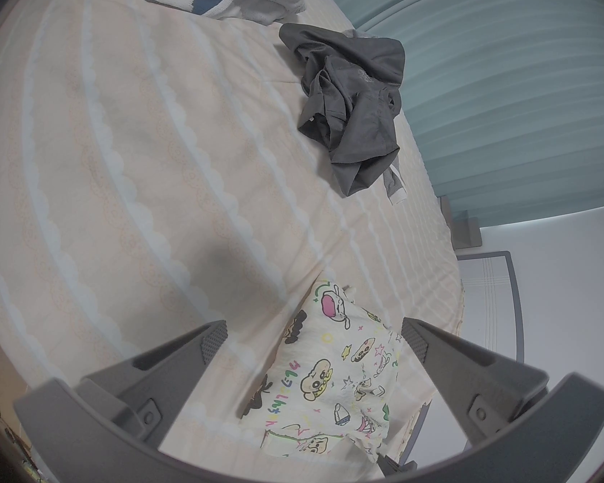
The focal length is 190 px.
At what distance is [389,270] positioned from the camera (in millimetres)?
407

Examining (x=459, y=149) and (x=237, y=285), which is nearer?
(x=237, y=285)

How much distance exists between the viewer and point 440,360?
5.7cm

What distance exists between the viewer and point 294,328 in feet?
0.632

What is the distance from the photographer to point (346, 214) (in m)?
0.314

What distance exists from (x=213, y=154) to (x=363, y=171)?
21.3cm

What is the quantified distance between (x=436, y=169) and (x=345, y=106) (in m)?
1.359

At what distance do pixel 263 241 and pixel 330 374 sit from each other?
0.169 metres

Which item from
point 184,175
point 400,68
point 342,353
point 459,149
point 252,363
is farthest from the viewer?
point 459,149

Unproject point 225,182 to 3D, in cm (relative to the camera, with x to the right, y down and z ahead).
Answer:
(-8.0, -6.1, 18.4)

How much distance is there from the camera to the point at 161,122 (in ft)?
0.457

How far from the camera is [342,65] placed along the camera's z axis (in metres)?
0.220

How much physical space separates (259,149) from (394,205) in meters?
0.405

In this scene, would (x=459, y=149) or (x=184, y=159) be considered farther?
(x=459, y=149)

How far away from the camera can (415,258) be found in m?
0.547

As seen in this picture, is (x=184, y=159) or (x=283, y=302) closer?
(x=184, y=159)

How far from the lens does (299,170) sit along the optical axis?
0.831 feet

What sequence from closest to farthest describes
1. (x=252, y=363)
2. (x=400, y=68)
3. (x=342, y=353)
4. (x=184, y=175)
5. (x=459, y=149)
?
(x=184, y=175) < (x=252, y=363) < (x=342, y=353) < (x=400, y=68) < (x=459, y=149)

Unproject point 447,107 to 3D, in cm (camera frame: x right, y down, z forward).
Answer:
(91.4, -84.1, 80.7)

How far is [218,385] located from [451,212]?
189.3 cm

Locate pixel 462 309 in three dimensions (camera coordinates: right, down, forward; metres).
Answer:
(0.804, 0.360, 0.726)

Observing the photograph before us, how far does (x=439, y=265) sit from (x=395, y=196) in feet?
1.650

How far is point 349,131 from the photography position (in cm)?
21.4
